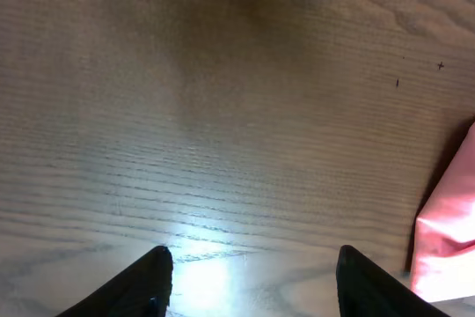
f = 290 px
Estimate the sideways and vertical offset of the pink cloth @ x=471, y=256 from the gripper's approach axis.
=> 0.190 meters right; 0.108 meters down
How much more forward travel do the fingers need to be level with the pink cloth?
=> 0.109 meters
